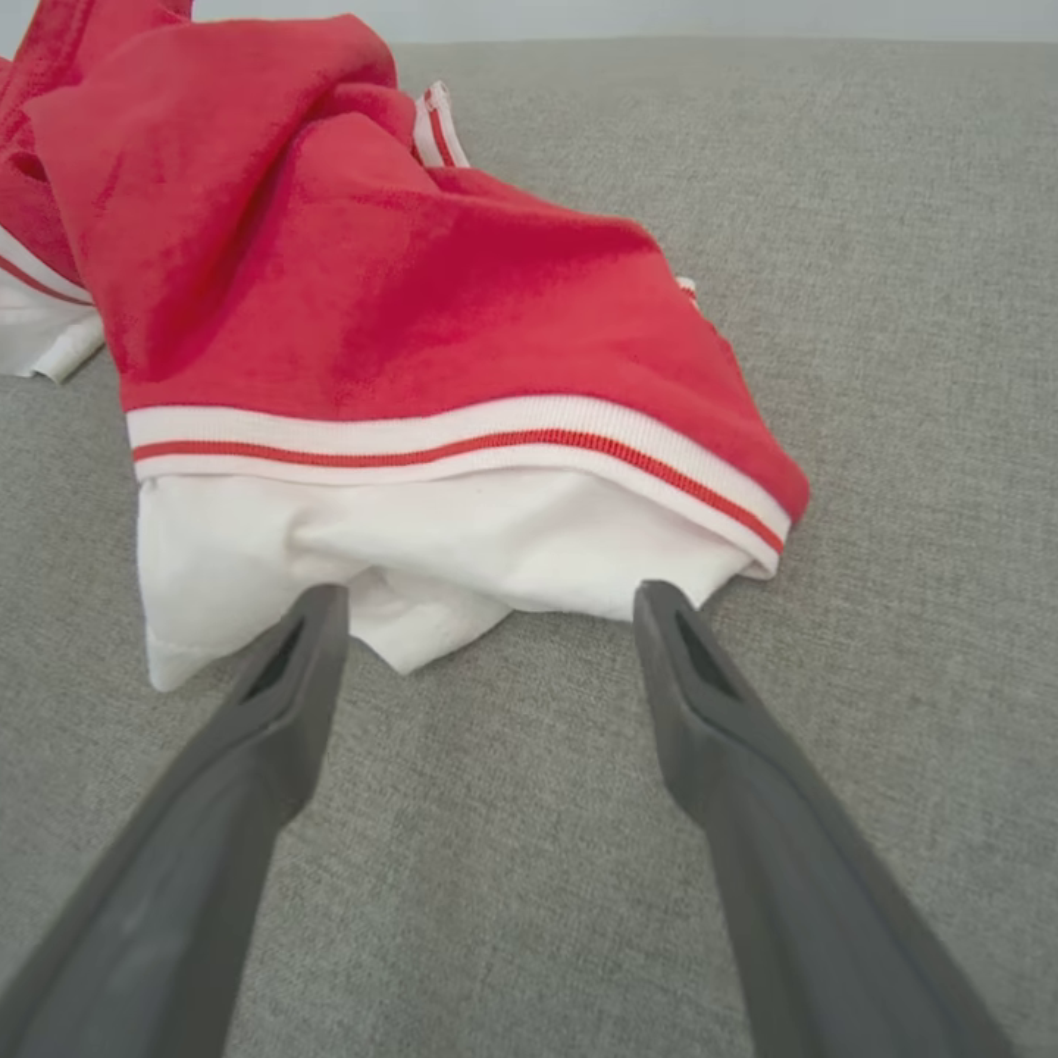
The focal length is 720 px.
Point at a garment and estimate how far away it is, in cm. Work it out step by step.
Location: (447, 428)
Edge pixels: (122, 384), (666, 264)
Apparent span = √((666 − 122)² + (384 − 264)²) = 557 px
Physical span ≈ 13.2 cm
Depth = focal length × physical span ÷ apparent span = 720 × 13.2 ÷ 557 = 17.1 cm
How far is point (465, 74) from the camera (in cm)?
32.5
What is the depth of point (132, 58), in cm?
18.6
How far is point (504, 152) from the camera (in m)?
0.265
